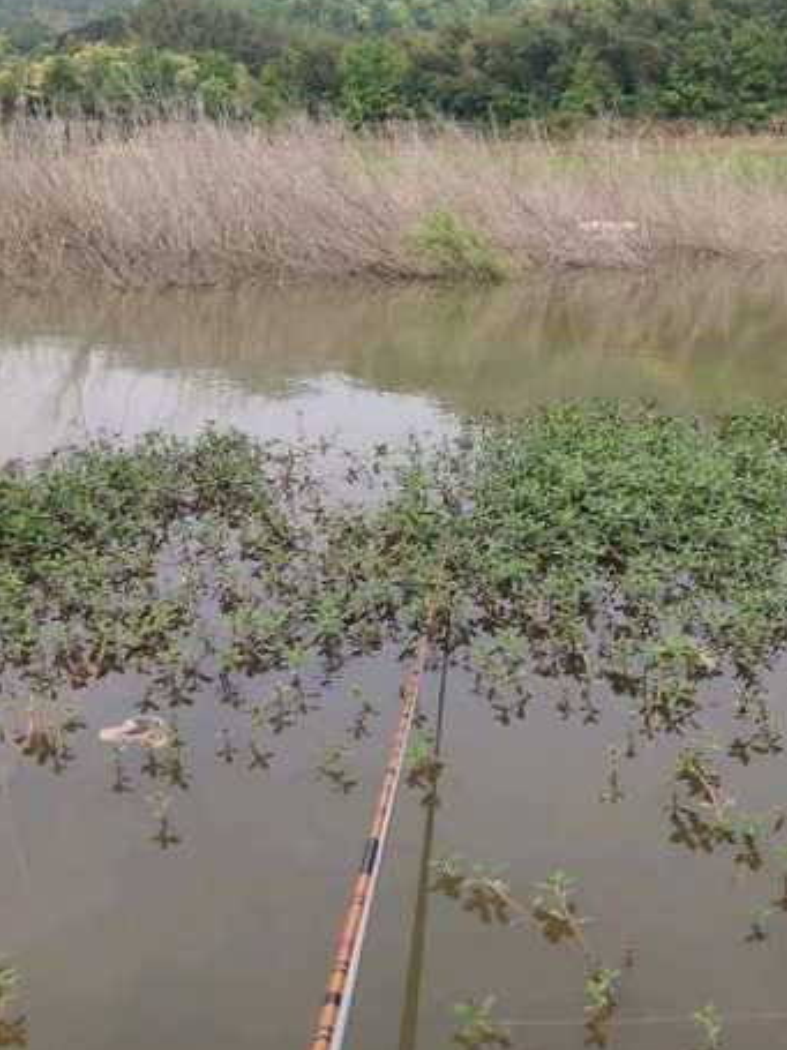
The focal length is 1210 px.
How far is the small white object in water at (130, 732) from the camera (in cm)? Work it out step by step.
Edge pixels: (98, 730), (173, 735)
Real span ≈ 21.0 cm
Apparent span = √((173 − 98)² + (735 − 730)²) = 75 px
Distance from the camera = focal length × real span / apparent span = 1210 × 21.0 / 75 = 338.8 cm
